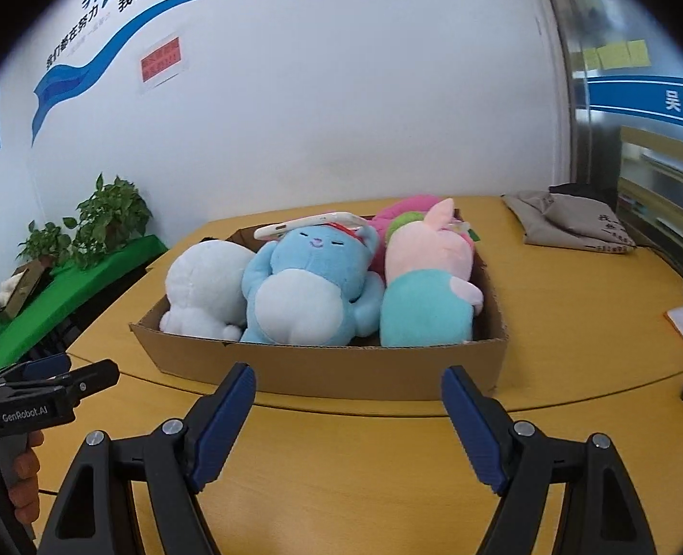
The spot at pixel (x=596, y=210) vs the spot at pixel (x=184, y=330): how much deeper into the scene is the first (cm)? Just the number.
19.9
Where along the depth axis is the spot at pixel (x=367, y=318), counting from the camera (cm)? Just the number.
31.8
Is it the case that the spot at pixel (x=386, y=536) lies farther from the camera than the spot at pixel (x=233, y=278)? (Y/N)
N
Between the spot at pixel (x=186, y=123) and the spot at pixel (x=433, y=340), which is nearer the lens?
spot at pixel (x=433, y=340)
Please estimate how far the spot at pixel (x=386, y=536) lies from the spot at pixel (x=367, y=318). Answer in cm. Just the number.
22.0
